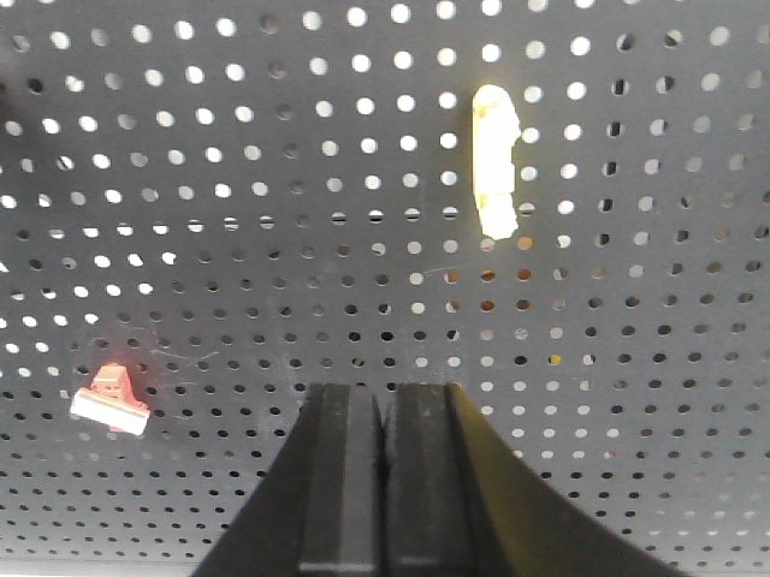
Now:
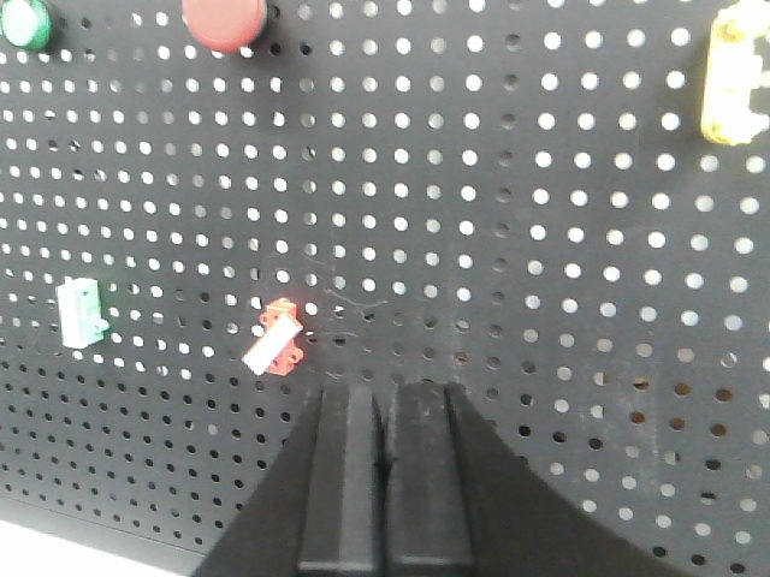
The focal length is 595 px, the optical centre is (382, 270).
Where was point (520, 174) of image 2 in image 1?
[320, 233]
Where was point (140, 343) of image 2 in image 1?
out of view
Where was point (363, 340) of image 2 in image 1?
[204, 386]
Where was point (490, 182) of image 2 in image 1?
[292, 241]
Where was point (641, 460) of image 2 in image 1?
hidden
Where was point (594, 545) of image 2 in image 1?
on the gripper
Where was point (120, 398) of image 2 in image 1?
out of view
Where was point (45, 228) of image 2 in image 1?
out of view
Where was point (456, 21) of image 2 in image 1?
[216, 88]
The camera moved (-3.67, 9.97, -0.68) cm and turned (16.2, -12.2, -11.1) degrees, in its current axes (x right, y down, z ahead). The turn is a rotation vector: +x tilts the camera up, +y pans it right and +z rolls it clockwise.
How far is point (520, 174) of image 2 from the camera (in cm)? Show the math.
In image 1: (320, 233)
Lens distortion: small
Without the rotation = (320, 233) rotated by (-16.2, 12.2, 11.1) degrees = (439, 404)
Parallax in y = 404 - 174 = 230 px
Pixels from centre = 404 - 270 = 134 px
Depth = (focal length × move down - pixels from centre × move ahead) / parallax = (595 × 9.97 - 134 × (-0.68)) / 230 = (5932.15 - (-91.12)) / 230 = 6023.27 / 230 = 26.2 cm
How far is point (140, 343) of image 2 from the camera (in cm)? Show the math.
In image 1: out of view, so can't triangulate
Depth by eye ≈ 36.3 cm
